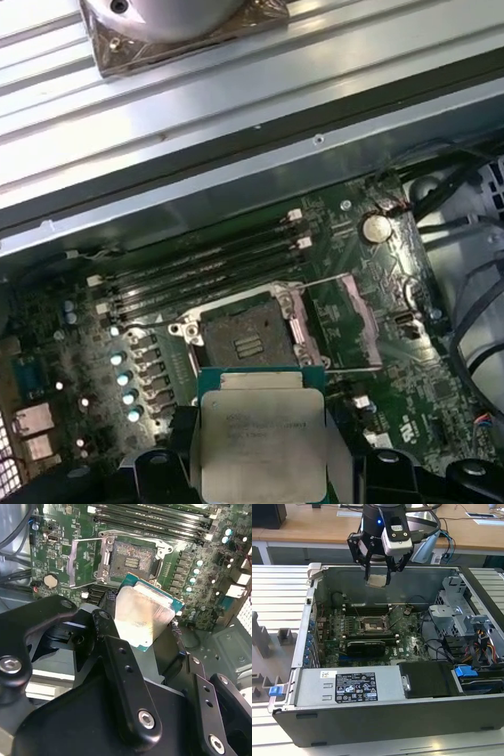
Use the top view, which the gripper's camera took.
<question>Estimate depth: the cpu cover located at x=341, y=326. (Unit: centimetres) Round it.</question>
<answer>Around 33 cm.</answer>
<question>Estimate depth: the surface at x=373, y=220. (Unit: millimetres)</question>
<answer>It's 327 mm away.</answer>
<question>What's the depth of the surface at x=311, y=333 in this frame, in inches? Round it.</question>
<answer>Depth: 13 in.</answer>
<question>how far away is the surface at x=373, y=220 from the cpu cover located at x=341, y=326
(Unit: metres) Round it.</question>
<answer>Somewhere around 0.08 m.</answer>
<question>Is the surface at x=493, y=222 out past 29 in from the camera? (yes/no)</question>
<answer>No.</answer>
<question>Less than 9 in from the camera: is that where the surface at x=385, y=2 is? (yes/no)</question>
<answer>No.</answer>
